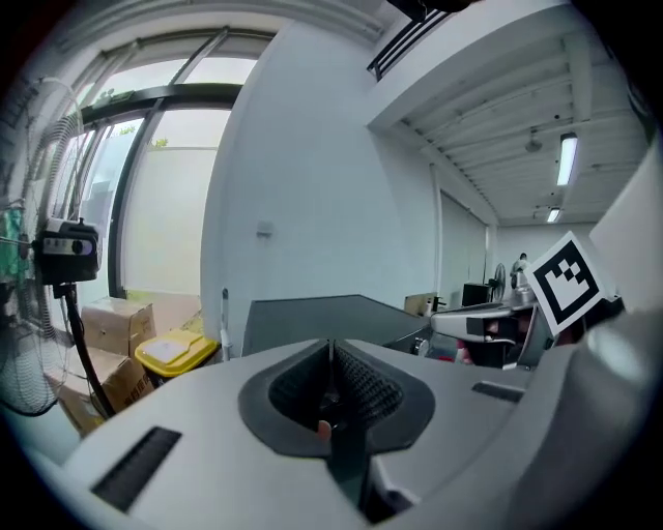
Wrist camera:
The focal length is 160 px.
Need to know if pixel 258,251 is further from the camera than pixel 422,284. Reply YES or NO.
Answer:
NO
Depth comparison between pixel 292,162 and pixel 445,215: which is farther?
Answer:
Seen from the camera, of pixel 292,162 and pixel 445,215 the further one is pixel 445,215.
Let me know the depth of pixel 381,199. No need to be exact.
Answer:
The depth of pixel 381,199 is 1.4 meters.
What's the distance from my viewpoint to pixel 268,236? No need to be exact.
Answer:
Pixel 268,236 appears at a camera distance of 1.0 meters.
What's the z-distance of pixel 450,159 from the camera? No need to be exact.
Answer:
Judging by eye, pixel 450,159 is 1.9 meters from the camera.
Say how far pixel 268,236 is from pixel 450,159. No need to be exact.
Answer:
The Euclidean distance from pixel 268,236 to pixel 450,159 measures 2.8 meters.
